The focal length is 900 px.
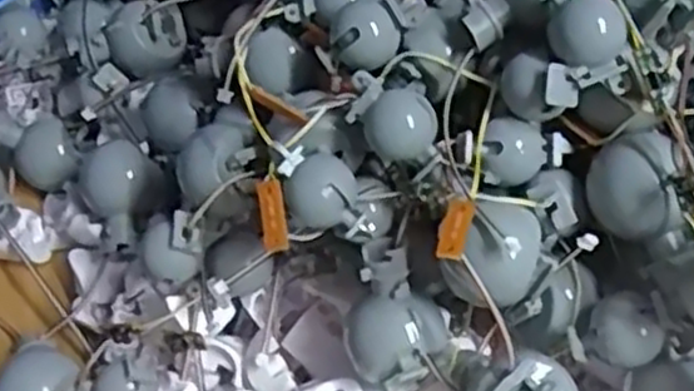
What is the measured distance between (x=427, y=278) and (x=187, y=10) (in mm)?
191

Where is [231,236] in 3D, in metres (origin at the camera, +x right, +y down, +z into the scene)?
(-0.047, 0.016, 0.368)

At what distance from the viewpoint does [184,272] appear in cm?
35.6

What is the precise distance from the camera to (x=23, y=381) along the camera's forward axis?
1.199 ft

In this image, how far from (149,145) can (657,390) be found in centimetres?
24.2

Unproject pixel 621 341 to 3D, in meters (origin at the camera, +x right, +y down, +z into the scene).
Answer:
(0.091, 0.048, 0.295)

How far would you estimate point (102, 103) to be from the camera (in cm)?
42.3

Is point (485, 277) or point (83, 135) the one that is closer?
point (485, 277)

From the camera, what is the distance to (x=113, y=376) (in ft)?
1.23

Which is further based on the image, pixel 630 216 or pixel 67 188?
pixel 67 188

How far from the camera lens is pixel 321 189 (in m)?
0.30

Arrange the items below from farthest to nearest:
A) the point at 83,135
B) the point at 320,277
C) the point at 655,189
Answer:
the point at 83,135 → the point at 320,277 → the point at 655,189

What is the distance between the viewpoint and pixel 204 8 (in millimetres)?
438

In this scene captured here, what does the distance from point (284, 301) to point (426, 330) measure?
8.9 cm

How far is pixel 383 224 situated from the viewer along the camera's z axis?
32.8 cm

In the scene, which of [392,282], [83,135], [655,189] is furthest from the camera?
[83,135]

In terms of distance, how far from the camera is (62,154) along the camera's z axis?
45.2 cm

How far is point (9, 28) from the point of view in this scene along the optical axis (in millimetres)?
462

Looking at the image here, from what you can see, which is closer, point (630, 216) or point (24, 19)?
point (630, 216)

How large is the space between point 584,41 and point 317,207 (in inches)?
4.09

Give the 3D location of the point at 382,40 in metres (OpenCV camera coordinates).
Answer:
(0.013, -0.055, 0.319)

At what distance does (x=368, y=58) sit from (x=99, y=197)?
158mm

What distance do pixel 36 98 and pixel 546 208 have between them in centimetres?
29.8
